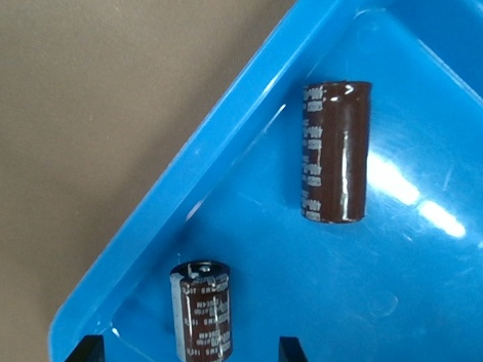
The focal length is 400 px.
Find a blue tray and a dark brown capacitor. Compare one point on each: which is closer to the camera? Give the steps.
Blue tray: at (411, 300), depth ~ 21.8 cm
Dark brown capacitor: at (336, 108), depth ~ 16.7 cm
Compare the depths: 16.7 < 21.8
Closer: dark brown capacitor
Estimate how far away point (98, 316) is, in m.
0.195
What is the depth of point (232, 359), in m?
0.228
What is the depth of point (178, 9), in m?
0.185
